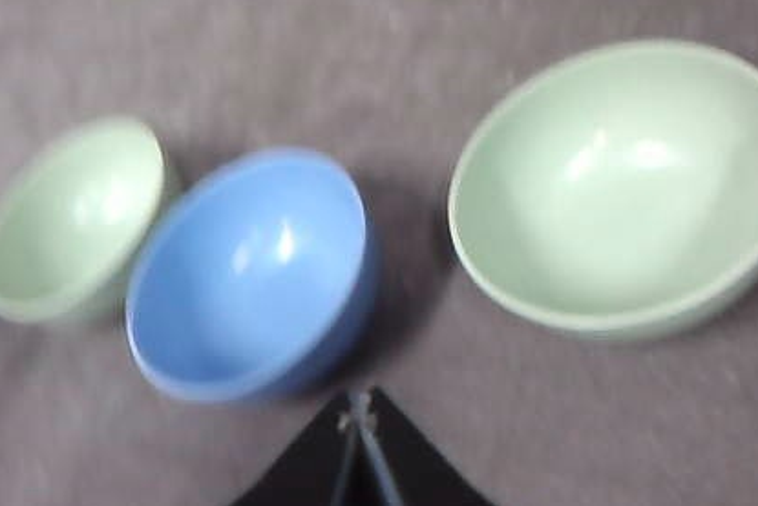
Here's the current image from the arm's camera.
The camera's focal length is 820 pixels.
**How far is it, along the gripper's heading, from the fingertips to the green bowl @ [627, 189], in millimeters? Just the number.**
248

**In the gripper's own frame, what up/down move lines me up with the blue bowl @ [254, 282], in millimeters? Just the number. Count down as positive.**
108

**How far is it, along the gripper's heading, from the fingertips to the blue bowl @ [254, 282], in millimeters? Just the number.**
303

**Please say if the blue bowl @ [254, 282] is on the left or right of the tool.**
left

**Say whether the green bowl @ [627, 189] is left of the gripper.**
no

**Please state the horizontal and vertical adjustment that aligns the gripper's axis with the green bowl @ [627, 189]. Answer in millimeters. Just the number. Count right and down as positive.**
124, 38

